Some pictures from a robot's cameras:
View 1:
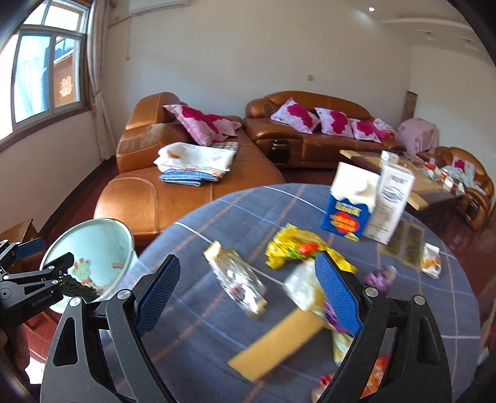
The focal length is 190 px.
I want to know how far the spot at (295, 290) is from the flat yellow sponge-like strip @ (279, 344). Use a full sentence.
Going straight from the spot at (295, 290) to the flat yellow sponge-like strip @ (279, 344) covers 5.4 cm.
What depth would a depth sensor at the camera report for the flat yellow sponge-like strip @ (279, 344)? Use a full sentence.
Measured from the camera, the flat yellow sponge-like strip @ (279, 344) is 13.0 cm away.
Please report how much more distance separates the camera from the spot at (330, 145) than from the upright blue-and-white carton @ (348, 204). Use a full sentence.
The distance from the camera to the spot at (330, 145) minus the distance to the upright blue-and-white carton @ (348, 204) comes out to 152.8 cm.
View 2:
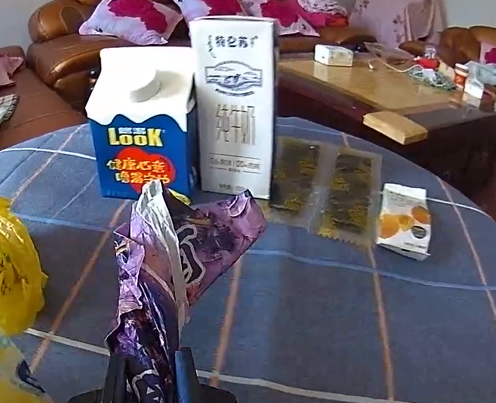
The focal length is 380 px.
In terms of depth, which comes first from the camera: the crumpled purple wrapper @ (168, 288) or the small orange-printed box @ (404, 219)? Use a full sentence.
From the camera's viewpoint, the closer of the crumpled purple wrapper @ (168, 288) and the small orange-printed box @ (404, 219) is the crumpled purple wrapper.
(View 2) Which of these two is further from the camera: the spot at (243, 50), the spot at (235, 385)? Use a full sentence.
From the camera's viewpoint, the farther of the spot at (243, 50) and the spot at (235, 385) is the spot at (243, 50).
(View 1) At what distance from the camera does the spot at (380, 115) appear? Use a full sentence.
From where the picture was taken, the spot at (380, 115) is about 264.9 cm away.
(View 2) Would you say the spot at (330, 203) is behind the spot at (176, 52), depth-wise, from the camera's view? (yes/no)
yes
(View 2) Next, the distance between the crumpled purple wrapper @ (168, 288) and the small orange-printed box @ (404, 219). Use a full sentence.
The real-world distance between the crumpled purple wrapper @ (168, 288) and the small orange-printed box @ (404, 219) is approximately 18.6 cm.
